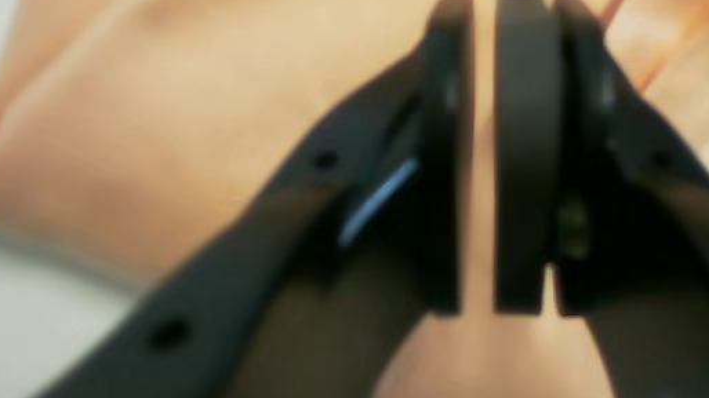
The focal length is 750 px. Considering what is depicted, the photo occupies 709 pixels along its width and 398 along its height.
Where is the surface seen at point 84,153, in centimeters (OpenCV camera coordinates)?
(-5.0, -1.0, 15.6)

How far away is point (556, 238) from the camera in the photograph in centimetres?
9.7

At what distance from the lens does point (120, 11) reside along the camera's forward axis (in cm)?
15.1

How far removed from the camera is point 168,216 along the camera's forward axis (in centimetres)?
16.1

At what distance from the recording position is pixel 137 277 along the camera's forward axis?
0.169m

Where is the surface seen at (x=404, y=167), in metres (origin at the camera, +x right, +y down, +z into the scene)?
(0.006, -0.004, 0.088)

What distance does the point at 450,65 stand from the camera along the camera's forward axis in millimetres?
94

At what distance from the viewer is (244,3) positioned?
0.511 ft

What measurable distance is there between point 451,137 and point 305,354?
2.9 cm

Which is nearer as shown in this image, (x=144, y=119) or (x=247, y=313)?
(x=247, y=313)

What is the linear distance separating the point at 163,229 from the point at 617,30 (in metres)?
0.106

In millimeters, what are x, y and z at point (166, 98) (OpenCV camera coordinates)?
(-36, -20, 156)

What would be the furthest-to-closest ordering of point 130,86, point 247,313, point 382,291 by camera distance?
point 130,86
point 382,291
point 247,313

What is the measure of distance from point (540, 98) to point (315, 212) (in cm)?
3.1

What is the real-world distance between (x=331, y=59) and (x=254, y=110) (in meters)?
0.019

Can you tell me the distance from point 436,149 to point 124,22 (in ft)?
0.281

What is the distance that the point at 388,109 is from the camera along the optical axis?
0.096 m

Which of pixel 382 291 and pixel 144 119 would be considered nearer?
pixel 382 291

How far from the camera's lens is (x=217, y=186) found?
160 mm

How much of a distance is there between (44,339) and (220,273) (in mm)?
109

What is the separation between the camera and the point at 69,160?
0.511ft

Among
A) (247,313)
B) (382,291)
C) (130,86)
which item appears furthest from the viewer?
(130,86)

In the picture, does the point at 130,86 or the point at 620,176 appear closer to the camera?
the point at 620,176
